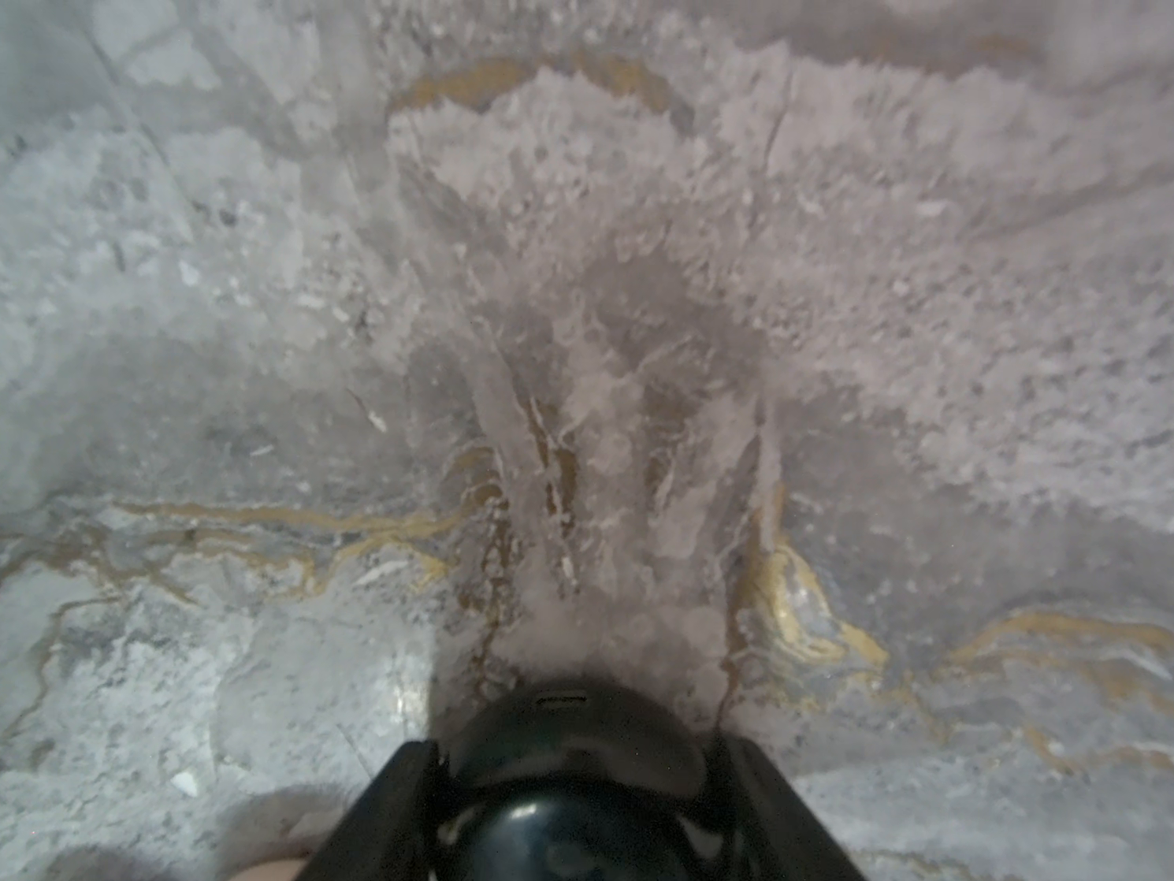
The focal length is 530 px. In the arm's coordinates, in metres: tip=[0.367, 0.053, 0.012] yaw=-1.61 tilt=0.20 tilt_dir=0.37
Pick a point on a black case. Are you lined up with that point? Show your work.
Black case: at (575, 836)
Where the gripper would land: (585, 767)
Error right in the picture: about 0.000 m
Error up in the picture: about 0.007 m (measured in the arm's xy plane; from this camera angle, the point appears below the landing spot)
Picture right, in the arm's axes = (cos(yaw), sin(yaw)) = (cos(-1.61), sin(-1.61)) = (-0.039, -0.999)
Picture up, in the arm's axes = (-sin(yaw), cos(yaw)) = (0.999, -0.039)
Move = error right * picture right + error up * picture up = 0.000 * (-0.039, -0.999) + 0.007 * (0.999, -0.039) = (0.007, 0.000) m
Target = tip + move = (0.367, 0.053) + (0.007, 0.000) = (0.374, 0.053) m
Distance to move = sqrt(0.007^2 + 0.000^2) = 0.007 m
Lined up (within 0.02 m)? 0.007 < 0.02, so yes
